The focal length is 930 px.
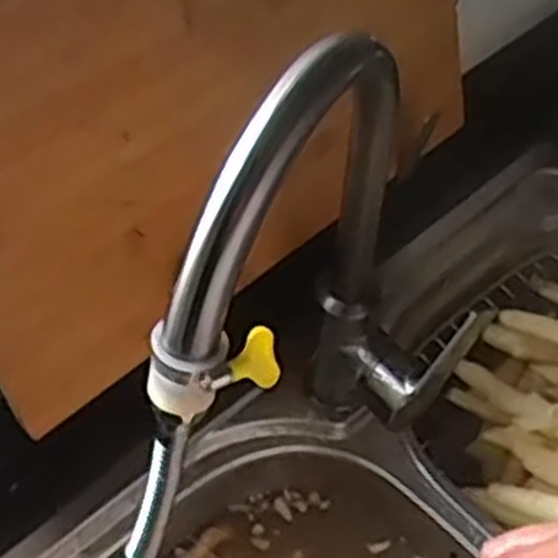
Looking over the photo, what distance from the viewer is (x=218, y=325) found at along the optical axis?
14.75 inches

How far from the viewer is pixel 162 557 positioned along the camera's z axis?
0.69m

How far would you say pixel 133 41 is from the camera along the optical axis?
0.49 meters

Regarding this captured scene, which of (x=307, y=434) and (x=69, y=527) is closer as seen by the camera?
(x=69, y=527)

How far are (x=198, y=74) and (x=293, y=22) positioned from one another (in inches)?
3.27

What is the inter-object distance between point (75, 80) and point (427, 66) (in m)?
0.29

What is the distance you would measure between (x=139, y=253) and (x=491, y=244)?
409 mm

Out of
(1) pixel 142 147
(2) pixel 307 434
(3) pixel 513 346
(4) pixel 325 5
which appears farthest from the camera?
(3) pixel 513 346

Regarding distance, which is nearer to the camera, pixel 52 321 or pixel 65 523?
pixel 52 321

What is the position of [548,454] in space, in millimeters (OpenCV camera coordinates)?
(187, 121, 681)

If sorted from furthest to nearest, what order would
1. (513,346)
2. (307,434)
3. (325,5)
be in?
(513,346)
(307,434)
(325,5)

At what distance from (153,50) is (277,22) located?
0.10 meters

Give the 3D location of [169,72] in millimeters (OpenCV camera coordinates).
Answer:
(-61, -115, 513)

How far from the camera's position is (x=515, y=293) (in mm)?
787

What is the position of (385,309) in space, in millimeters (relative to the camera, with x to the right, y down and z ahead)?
(100, 28, 903)

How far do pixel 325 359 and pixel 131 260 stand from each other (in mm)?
177

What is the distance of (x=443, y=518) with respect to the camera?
657mm

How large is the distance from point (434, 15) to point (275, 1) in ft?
0.45

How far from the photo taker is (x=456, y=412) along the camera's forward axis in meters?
0.76

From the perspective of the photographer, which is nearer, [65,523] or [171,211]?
[171,211]

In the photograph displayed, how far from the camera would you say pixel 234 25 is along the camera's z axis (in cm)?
53.9

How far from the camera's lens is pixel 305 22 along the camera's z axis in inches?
22.65

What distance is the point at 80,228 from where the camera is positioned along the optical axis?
0.52 metres
